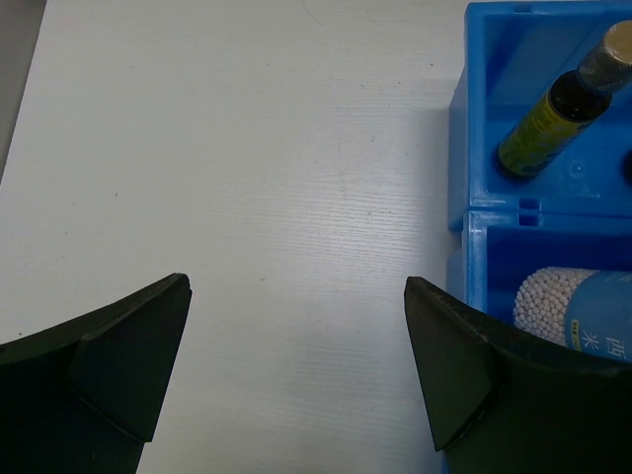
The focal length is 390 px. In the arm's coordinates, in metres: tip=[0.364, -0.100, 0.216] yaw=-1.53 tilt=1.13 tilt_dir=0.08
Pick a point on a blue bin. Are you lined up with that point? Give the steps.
Blue bin: pixel (520, 44)
Going straight down, the gripper lands at: (321, 315)
Offset right in the image: about 0.153 m
Offset up in the image: about 0.192 m
Image right, in the arm's axes = (cos(yaw), sin(yaw)) = (cos(-1.53), sin(-1.53)) = (0.041, -0.999)
Image up, in the arm's axes = (-sin(yaw), cos(yaw)) = (0.999, 0.041)
Move = offset right * image right + offset up * image up = 0.153 * (0.041, -0.999) + 0.192 * (0.999, 0.041) = (0.198, -0.145) m
New position = tip + move = (0.364, -0.100) + (0.198, -0.145) = (0.562, -0.245) m
Length of the move = sqrt(0.198^2 + (-0.145)^2) = 0.245 m
Lined up (within 0.02 m)? 0.245 >= 0.02, so no
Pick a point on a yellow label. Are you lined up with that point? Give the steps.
Yellow label: pixel (543, 133)
Going straight down, the gripper lands at: (321, 315)
Offset right in the image: about 0.164 m
Offset up in the image: about 0.122 m
Image right, in the arm's axes = (cos(yaw), sin(yaw)) = (cos(-1.53), sin(-1.53)) = (0.041, -0.999)
Image up, in the arm's axes = (-sin(yaw), cos(yaw)) = (0.999, 0.041)
Move = offset right * image right + offset up * image up = 0.164 * (0.041, -0.999) + 0.122 * (0.999, 0.041) = (0.129, -0.159) m
New position = tip + move = (0.364, -0.100) + (0.129, -0.159) = (0.493, -0.259) m
Length of the move = sqrt(0.129^2 + (-0.159)^2) = 0.205 m
Lined up (within 0.02 m)? 0.205 >= 0.02, so no
